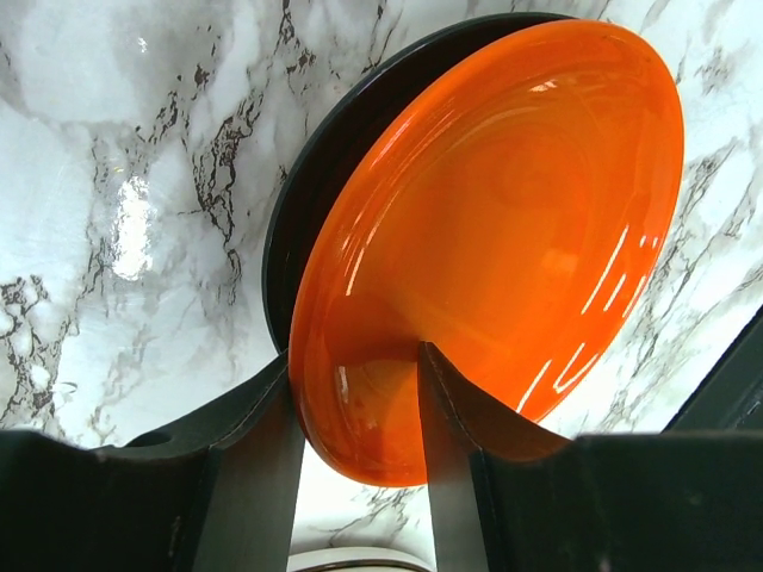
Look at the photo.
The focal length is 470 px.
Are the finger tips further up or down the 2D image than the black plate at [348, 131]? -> Down.
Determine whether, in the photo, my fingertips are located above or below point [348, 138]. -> Below.
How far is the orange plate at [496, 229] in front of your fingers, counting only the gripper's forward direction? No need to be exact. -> Approximately 3 centimetres.
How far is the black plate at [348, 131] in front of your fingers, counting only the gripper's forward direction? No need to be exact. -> Approximately 4 centimetres.
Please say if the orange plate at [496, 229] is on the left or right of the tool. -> Right.
